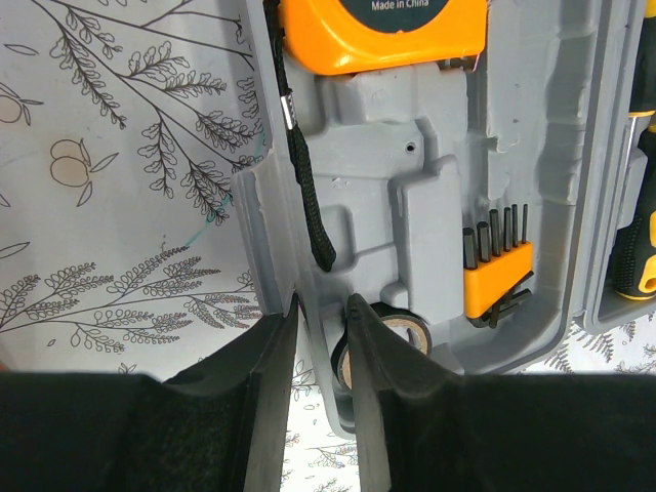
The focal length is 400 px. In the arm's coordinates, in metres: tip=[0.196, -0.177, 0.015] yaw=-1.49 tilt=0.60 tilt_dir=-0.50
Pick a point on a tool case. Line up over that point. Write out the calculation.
Tool case: pixel (422, 148)
Spot straight below the gripper: (319, 301)
Gap right in the image ≈ 0.036 m
Gap up in the image ≈ 0.055 m
Image right, in the arm's axes = (cos(yaw), sin(yaw)) = (cos(-1.49), sin(-1.49)) = (0.081, -0.997)
Image up, in the arm's axes = (-sin(yaw), cos(yaw)) = (0.997, 0.081)
Move = gap right × image right + gap up × image up = 0.036 × (0.081, -0.997) + 0.055 × (0.997, 0.081) = (0.058, -0.031) m
New position = tip + move = (0.196, -0.177) + (0.058, -0.031) = (0.254, -0.208) m
Length of the move = √(0.058² + (-0.031)²) = 0.066 m
Lined up already (within 0.02 m)? 0.066 ≥ 0.02, so no
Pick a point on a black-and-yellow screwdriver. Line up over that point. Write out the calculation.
Black-and-yellow screwdriver: pixel (631, 271)
Spot straight below the gripper: (319, 301)
Gap right in the image ≈ 0.159 m
Gap up in the image ≈ -0.007 m (as if seen from straight overhead; perspective puts the point's pixel above the landing spot)
Image right, in the arm's axes = (cos(yaw), sin(yaw)) = (cos(-1.49), sin(-1.49)) = (0.081, -0.997)
Image up, in the arm's axes = (-sin(yaw), cos(yaw)) = (0.997, 0.081)
Move = gap right × image right + gap up × image up = 0.159 × (0.081, -0.997) + (-0.007) × (0.997, 0.081) = (0.006, -0.159) m
New position = tip + move = (0.196, -0.177) + (0.006, -0.159) = (0.202, -0.336) m
Length of the move = √(0.006² + (-0.159)²) = 0.159 m
Lined up already (within 0.02 m)? 0.159 ≥ 0.02, so no
